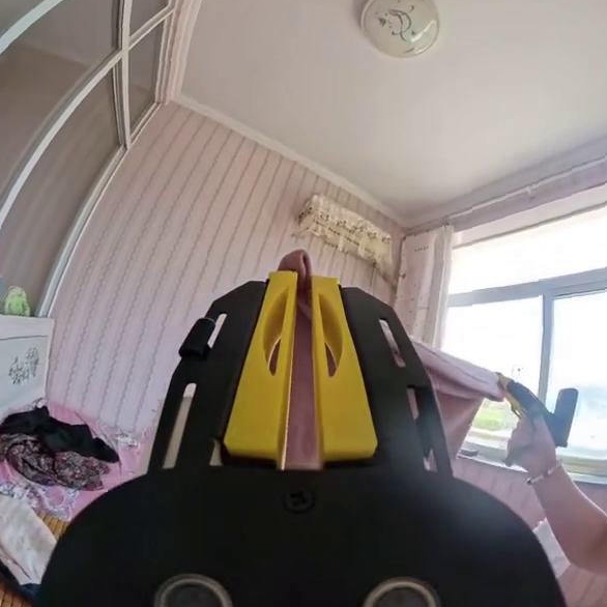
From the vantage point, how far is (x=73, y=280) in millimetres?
1550

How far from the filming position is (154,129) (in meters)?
1.73

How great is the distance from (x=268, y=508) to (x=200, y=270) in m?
2.03

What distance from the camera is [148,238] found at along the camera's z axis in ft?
5.80

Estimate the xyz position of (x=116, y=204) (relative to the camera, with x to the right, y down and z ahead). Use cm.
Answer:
(-127.1, -63.1, 165.4)

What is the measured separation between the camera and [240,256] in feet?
6.72

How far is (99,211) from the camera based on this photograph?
5.275ft

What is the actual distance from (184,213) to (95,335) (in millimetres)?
1021

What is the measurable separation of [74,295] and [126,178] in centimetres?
86.5

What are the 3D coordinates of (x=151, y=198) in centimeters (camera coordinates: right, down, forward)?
(-105.3, -69.7, 176.0)

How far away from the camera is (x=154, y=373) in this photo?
5.895 feet

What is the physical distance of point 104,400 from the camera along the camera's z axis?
163.7 cm

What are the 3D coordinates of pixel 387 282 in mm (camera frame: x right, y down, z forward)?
(782, -188, 2625)

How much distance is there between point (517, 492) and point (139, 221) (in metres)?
2.88

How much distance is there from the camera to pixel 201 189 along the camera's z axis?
75.27 inches

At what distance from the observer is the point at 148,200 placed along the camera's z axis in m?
1.75
